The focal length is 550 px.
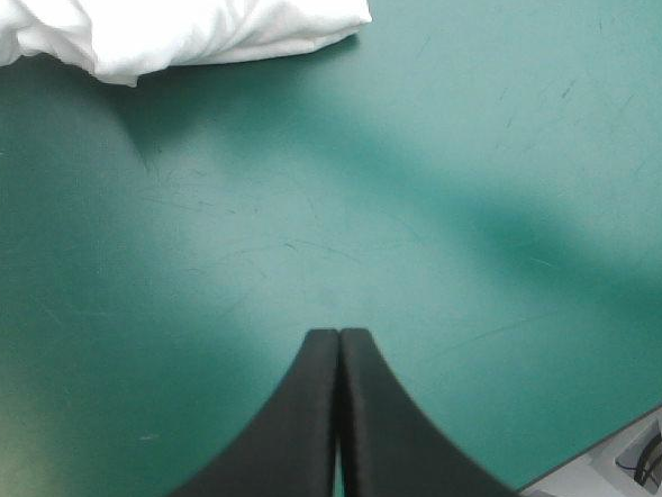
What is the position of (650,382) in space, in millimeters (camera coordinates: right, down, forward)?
(222, 93, 393)

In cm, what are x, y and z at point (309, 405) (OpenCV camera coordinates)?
(-0.3, 2.4, 8.6)

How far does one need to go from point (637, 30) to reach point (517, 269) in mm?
224

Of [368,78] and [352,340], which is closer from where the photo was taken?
[352,340]

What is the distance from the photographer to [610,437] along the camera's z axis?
0.384 metres

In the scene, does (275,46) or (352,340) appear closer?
(352,340)

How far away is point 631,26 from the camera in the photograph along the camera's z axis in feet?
1.425

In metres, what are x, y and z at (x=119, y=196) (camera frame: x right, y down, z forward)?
(-0.131, -0.033, 0.348)

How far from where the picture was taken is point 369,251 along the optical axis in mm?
370

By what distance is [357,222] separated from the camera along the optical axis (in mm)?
372

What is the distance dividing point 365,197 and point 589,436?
21.9 centimetres

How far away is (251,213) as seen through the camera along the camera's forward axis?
0.360m

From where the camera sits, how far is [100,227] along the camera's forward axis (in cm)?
34.4

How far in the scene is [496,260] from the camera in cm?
38.6

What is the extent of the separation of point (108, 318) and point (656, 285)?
375 mm

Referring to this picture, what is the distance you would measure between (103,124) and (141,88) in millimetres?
33

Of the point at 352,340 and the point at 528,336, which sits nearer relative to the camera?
the point at 352,340

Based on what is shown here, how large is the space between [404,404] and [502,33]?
39.4cm

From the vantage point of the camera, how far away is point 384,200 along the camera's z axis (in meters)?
0.377

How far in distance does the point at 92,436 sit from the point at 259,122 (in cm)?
21.6

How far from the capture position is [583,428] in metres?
0.380
